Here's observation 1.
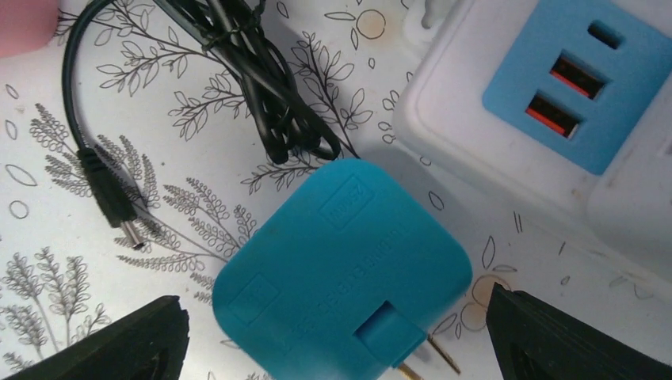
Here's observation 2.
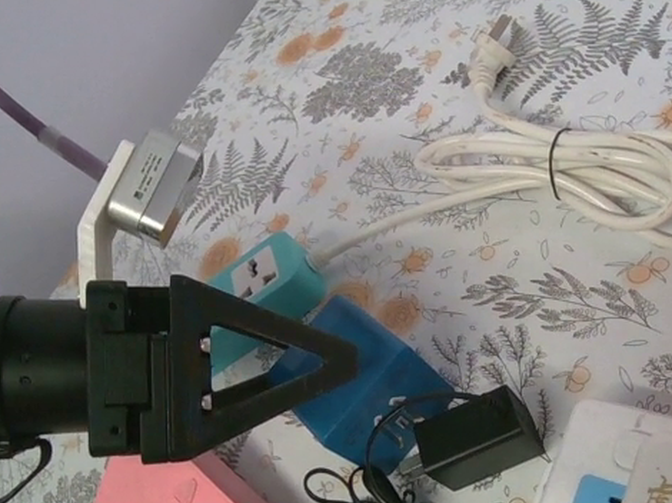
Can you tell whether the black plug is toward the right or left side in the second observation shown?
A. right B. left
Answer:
A
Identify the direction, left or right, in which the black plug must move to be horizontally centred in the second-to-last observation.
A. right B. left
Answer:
A
